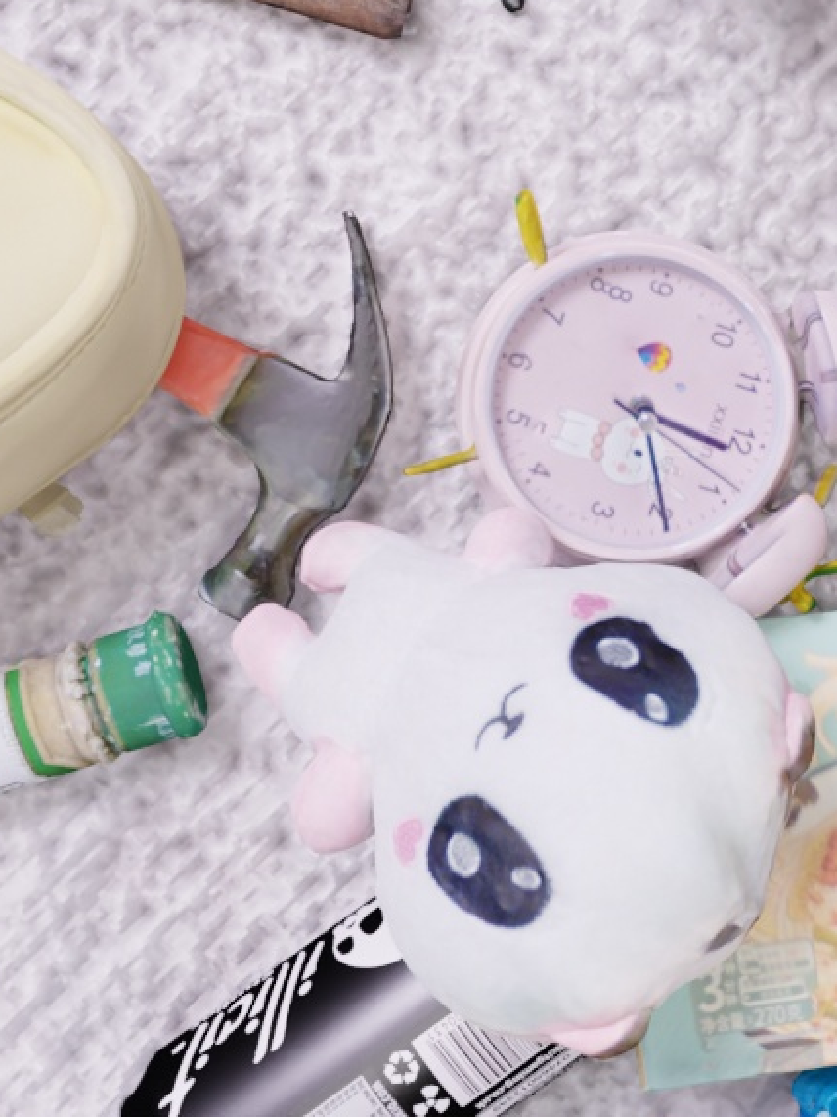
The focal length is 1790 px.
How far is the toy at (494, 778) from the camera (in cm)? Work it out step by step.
Edges: (270, 701), (807, 701)
Real size ≈ 15.6 cm
Size in pixels = 807 - 270 = 537 px
Depth = focal length · real size / size in pixels = 1790 · 15.6 / 537 = 52.0 cm
